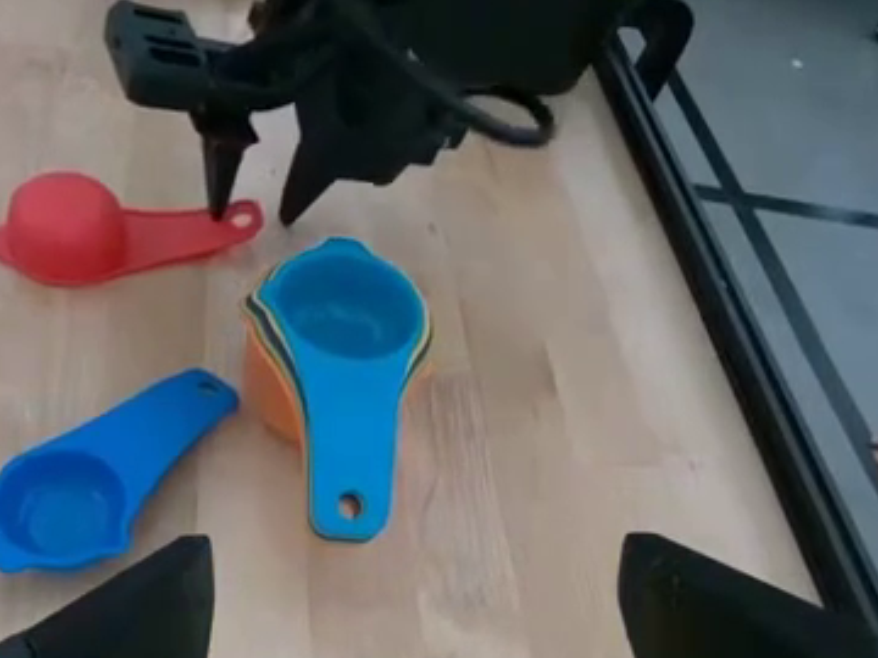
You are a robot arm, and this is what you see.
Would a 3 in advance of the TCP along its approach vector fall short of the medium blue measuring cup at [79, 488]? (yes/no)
Yes
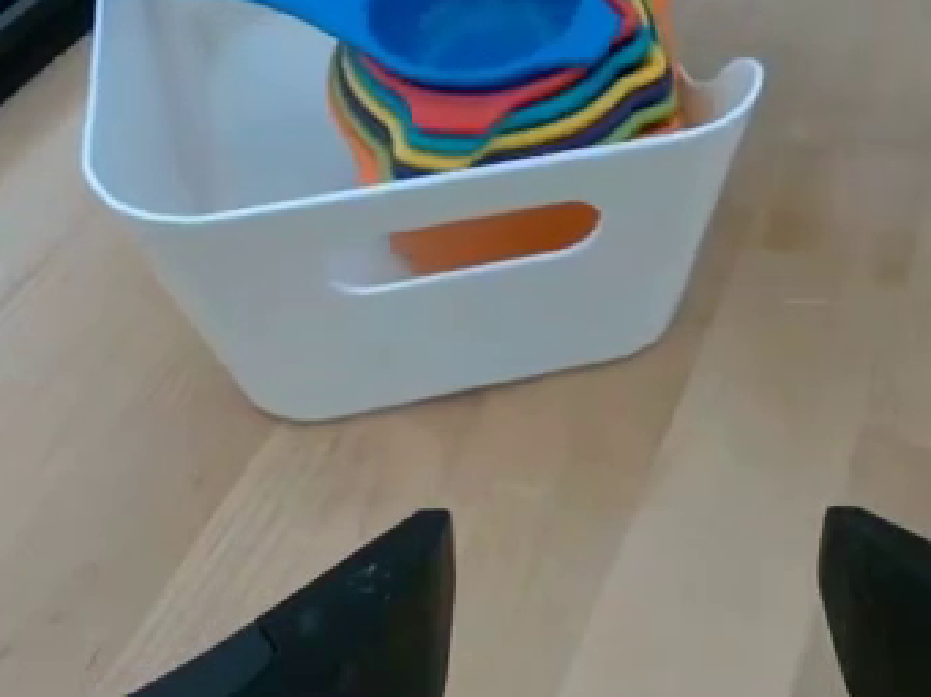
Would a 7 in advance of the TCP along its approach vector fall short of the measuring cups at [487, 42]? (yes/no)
No
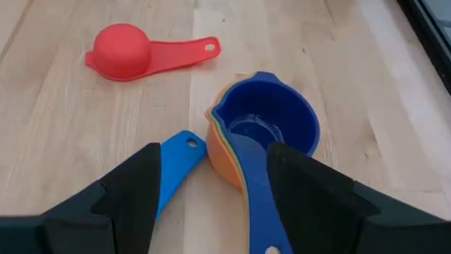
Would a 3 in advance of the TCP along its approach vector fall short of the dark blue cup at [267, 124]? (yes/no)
Yes
